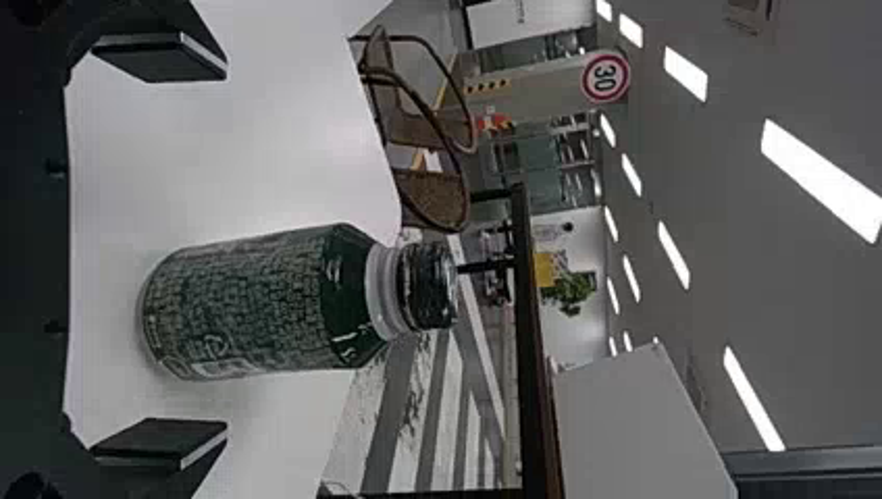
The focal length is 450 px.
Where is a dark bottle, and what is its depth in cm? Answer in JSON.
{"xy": [296, 300], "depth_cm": 17.7}
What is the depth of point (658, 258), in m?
6.32
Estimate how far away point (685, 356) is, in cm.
576.1
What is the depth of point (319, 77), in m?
0.40
